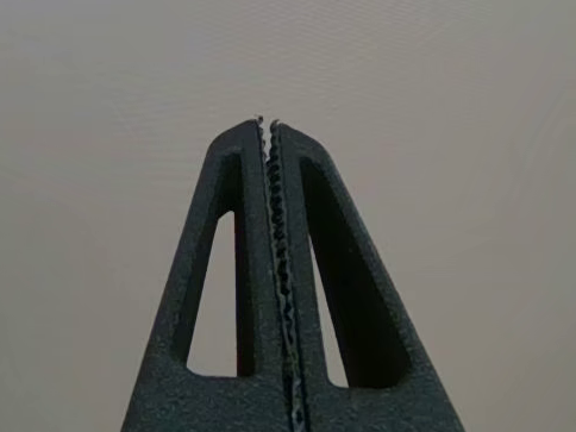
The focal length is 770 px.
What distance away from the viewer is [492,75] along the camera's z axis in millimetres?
499

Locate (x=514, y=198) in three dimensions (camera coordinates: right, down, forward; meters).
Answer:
(0.156, -0.013, 0.560)

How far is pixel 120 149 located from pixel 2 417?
1.145ft

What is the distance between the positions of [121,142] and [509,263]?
302mm

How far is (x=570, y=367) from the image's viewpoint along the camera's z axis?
0.668 metres

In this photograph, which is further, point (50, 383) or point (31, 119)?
point (50, 383)

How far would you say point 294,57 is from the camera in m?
0.491

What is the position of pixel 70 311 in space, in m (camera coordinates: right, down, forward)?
(-0.184, 0.081, 0.636)

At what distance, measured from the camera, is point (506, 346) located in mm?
655

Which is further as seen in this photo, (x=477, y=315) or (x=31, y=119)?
(x=477, y=315)

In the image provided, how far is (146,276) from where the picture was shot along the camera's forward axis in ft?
1.997

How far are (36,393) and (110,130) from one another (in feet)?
1.020

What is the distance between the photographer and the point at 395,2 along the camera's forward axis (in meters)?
0.469

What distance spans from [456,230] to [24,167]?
1.048 ft

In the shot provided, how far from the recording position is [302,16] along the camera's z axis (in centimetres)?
47.4

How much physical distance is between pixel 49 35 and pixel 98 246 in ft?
0.593

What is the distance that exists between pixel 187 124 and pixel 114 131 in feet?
0.171

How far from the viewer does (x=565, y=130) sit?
20.65 inches

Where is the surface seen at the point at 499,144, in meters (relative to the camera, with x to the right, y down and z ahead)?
(0.139, -0.048, 0.533)

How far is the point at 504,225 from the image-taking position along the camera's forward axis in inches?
22.67
